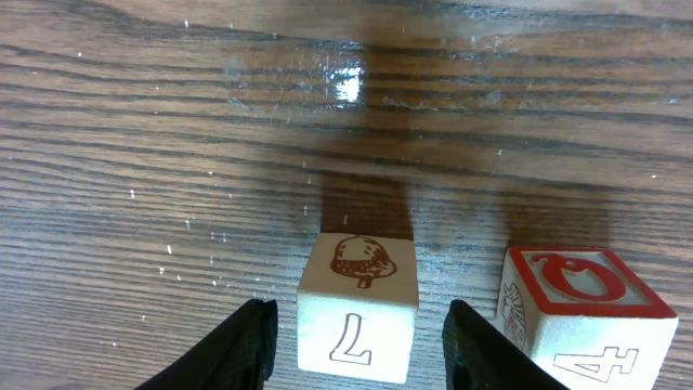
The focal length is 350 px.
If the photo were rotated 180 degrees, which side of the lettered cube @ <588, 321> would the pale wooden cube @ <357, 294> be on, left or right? Right.
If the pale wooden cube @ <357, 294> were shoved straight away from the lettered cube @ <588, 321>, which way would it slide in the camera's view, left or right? Left.
